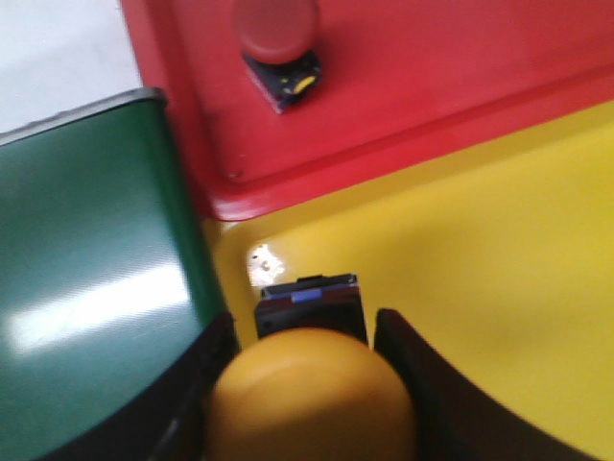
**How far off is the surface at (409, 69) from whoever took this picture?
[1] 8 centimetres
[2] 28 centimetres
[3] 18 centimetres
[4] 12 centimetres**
[2] 28 centimetres

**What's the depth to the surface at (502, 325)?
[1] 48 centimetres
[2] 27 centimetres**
[2] 27 centimetres

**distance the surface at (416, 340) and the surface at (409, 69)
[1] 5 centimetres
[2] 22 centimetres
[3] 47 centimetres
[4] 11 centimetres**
[2] 22 centimetres

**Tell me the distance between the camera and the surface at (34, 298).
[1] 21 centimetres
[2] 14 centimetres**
[1] 21 centimetres

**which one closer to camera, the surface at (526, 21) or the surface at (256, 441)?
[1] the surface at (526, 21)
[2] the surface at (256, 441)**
[2] the surface at (256, 441)

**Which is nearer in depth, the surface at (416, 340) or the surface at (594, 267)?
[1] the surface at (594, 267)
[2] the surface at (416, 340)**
[2] the surface at (416, 340)

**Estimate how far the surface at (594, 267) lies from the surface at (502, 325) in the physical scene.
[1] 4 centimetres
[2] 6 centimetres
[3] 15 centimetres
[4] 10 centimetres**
[2] 6 centimetres

